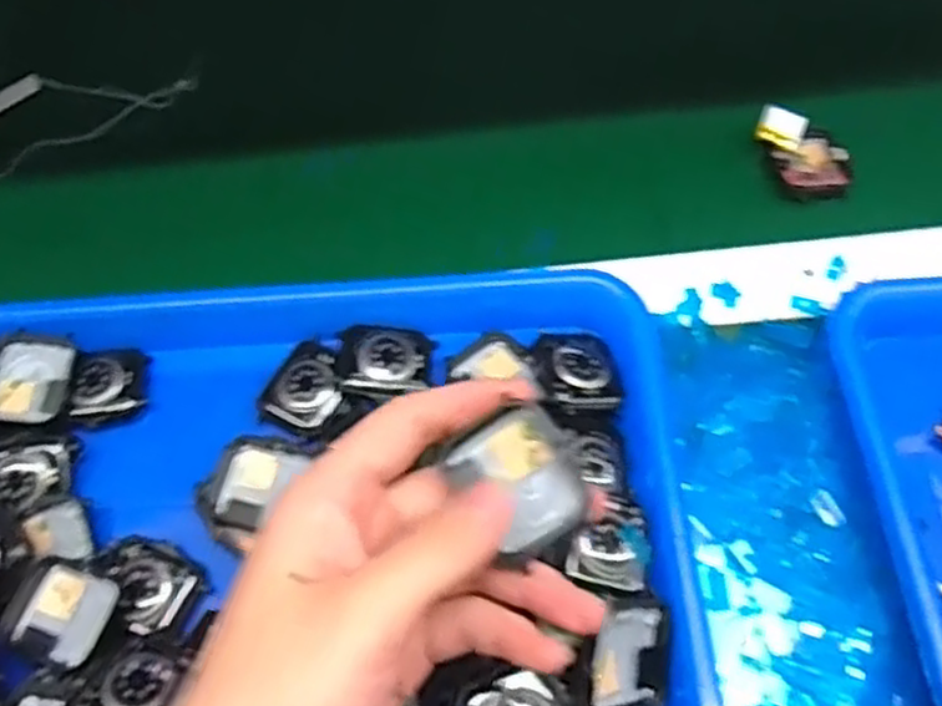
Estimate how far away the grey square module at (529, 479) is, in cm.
27.3
